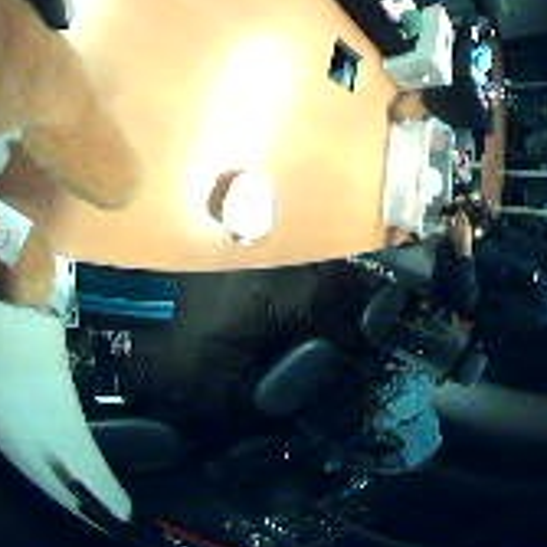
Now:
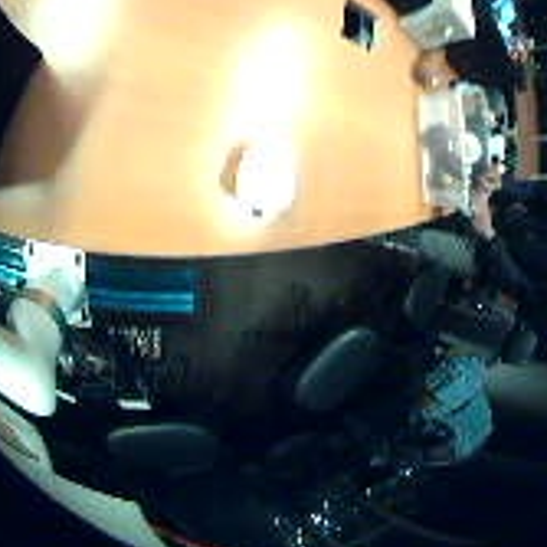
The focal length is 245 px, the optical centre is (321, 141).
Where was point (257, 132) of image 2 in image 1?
[242, 160]
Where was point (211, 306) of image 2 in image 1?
[183, 313]
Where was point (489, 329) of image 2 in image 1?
[442, 349]
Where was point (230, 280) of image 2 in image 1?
[200, 289]
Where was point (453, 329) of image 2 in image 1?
[407, 346]
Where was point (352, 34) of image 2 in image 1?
[336, 73]
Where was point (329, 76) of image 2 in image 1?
[311, 113]
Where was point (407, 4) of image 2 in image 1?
[392, 49]
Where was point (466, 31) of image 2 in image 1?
[443, 79]
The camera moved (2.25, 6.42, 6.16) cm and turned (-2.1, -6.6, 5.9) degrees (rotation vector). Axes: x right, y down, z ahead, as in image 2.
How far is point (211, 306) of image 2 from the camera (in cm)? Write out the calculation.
In image 1: (183, 313)
Lens distortion: too large to triangulate
Depth ≈ 107.0 cm
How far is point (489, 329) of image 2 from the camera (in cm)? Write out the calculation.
In image 1: (442, 349)
Lens distortion: too large to triangulate
Depth ≈ 170.5 cm
